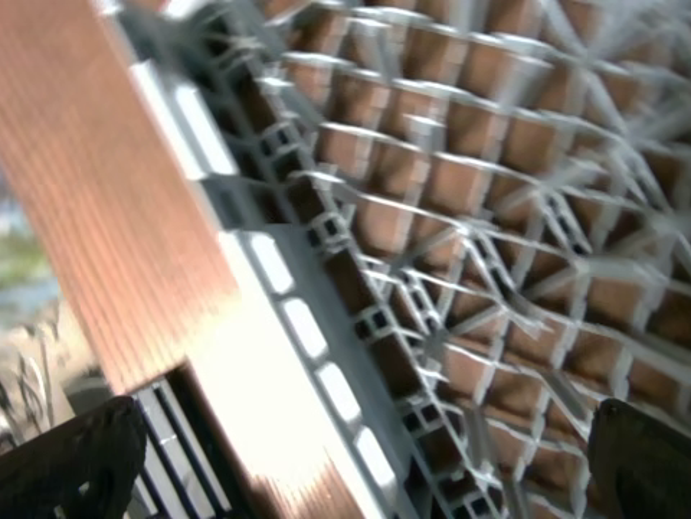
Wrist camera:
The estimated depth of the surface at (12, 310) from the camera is 131.4 cm.
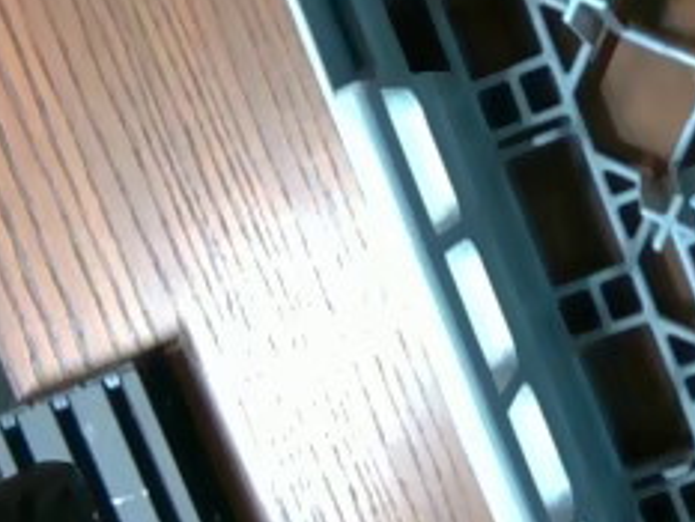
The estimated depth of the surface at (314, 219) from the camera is 33.3 cm.
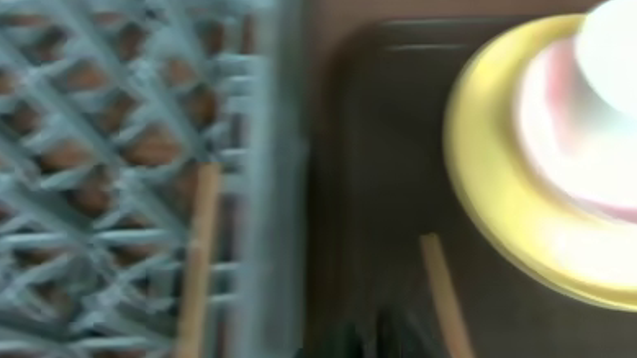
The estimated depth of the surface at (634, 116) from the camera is 21.7 cm.
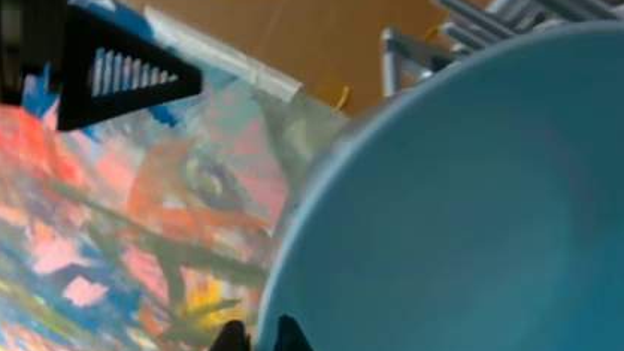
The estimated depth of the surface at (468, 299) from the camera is 13.2 cm.
